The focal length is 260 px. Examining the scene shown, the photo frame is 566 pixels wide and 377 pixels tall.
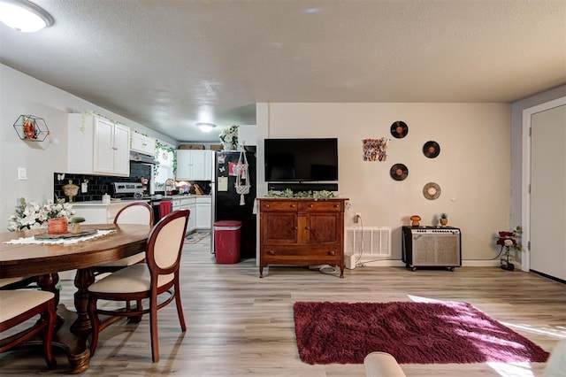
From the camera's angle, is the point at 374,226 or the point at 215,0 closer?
the point at 215,0

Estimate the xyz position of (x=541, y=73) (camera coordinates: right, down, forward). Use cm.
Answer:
(287, -127, 289)

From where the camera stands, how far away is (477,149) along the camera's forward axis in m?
3.96

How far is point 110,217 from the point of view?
3.44 meters

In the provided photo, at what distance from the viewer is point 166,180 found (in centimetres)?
653

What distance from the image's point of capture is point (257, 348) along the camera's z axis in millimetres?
1912

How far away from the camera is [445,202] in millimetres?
3951

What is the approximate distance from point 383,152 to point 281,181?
5.29 feet

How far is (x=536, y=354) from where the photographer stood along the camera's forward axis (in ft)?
5.98

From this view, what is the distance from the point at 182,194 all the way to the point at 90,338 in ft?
17.4

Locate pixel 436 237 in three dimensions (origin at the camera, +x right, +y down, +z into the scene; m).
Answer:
(2.15, 0.69, 3.65)

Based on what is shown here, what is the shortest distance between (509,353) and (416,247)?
1.87m

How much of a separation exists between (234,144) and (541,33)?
378 centimetres

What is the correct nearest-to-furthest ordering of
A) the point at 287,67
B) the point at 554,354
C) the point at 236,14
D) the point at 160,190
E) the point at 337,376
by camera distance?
the point at 554,354 → the point at 337,376 → the point at 236,14 → the point at 287,67 → the point at 160,190

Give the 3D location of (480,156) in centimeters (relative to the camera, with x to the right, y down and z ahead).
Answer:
(301, -49, 396)

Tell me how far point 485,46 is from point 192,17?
2518 mm

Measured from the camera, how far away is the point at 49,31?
2.12 meters

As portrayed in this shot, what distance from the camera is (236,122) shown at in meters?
5.09

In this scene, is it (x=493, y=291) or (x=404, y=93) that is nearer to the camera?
(x=493, y=291)

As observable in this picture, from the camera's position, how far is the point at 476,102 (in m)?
3.88

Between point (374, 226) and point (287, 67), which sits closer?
point (287, 67)

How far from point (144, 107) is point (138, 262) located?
275 cm

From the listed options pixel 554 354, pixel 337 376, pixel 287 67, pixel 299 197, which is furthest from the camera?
pixel 299 197
